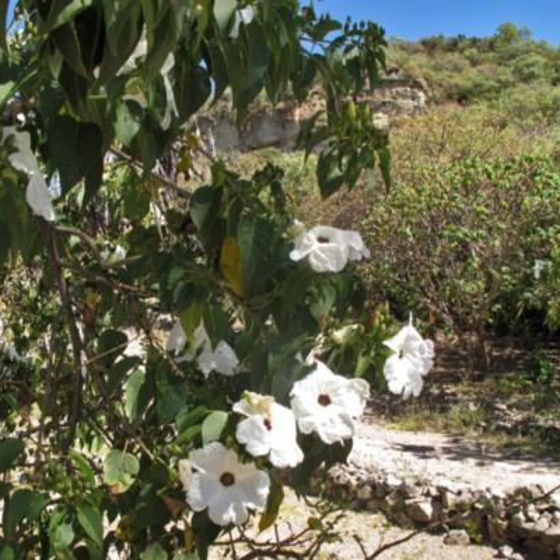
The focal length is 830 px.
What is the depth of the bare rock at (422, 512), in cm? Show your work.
Opposite edges: (405, 511), (435, 511)
True size ≈ 15.4 cm
Apparent size = 435 − 405 = 30 px
Distance = focal length × true size ÷ apparent size = 830 × 15.4 ÷ 30 = 426.1 cm
